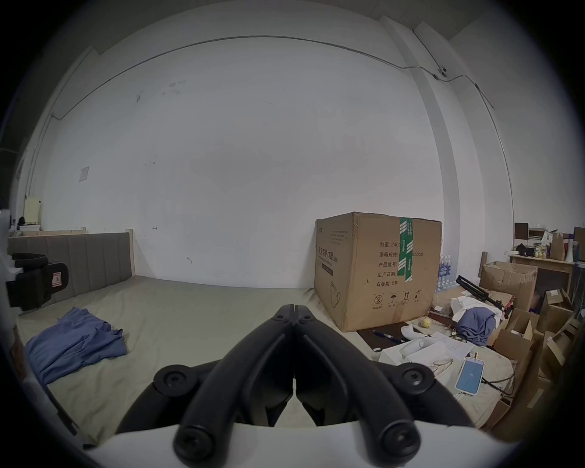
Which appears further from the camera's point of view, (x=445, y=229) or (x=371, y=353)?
(x=445, y=229)

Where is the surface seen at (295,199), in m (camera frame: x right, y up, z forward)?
(0.025, 0.246, 1.203)

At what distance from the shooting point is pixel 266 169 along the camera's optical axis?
1175 millimetres

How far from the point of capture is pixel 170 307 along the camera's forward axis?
67.8cm

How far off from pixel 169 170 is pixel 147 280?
0.869 meters

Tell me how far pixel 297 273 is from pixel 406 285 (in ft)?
2.435

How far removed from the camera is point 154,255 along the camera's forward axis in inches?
42.83

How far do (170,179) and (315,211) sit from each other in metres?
1.156

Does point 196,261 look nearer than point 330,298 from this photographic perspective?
No

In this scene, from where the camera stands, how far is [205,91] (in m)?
1.089

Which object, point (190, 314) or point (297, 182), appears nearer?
point (190, 314)

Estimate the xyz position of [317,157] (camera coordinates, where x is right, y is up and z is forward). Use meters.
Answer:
(0.191, 0.577, 1.210)

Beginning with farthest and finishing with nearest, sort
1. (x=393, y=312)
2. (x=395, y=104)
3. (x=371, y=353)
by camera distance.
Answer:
1. (x=395, y=104)
2. (x=393, y=312)
3. (x=371, y=353)

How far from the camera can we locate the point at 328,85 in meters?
1.202

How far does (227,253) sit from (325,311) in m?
0.754

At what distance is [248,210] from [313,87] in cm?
126.1

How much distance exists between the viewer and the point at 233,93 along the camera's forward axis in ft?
3.678

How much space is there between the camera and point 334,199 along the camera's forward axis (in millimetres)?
1232

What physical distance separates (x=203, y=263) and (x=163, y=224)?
0.455 m

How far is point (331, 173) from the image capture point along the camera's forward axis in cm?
122.4

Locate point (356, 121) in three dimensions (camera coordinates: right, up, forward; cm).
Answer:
(56.0, 98.4, 123.4)

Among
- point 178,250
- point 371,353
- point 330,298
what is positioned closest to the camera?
point 371,353

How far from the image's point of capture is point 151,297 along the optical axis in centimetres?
73.4
